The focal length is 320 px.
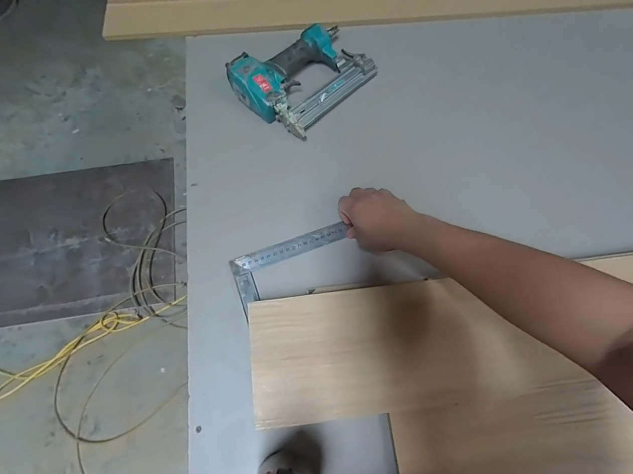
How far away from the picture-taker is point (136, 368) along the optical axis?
1.230 meters

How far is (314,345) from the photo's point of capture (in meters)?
0.417

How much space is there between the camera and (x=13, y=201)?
4.435ft

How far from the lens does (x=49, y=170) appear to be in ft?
4.769

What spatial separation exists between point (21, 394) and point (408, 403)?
146.7 cm

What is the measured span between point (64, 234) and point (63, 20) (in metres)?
1.161

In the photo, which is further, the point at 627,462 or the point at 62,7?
the point at 62,7

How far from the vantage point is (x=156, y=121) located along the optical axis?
60.08 inches

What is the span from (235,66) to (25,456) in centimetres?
149.0

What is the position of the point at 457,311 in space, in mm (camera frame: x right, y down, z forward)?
(189, 99, 429)

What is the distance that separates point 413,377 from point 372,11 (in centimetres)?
86.7

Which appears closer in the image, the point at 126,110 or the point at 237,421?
the point at 237,421

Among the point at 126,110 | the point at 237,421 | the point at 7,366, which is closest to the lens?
the point at 237,421

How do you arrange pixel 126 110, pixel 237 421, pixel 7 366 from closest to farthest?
pixel 237 421, pixel 7 366, pixel 126 110

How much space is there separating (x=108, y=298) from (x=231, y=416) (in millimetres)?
1086

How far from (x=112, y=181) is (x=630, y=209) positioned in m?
2.017

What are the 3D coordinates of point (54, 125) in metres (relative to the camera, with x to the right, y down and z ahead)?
(-1.252, -0.535, 1.533)

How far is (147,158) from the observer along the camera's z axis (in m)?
1.476

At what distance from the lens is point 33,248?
4.329 feet

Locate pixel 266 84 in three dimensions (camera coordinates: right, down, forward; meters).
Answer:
(-0.082, -0.251, 0.526)

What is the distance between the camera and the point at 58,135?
152.2 cm

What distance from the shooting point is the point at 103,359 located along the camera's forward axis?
122.6 centimetres

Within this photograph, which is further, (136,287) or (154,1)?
(136,287)
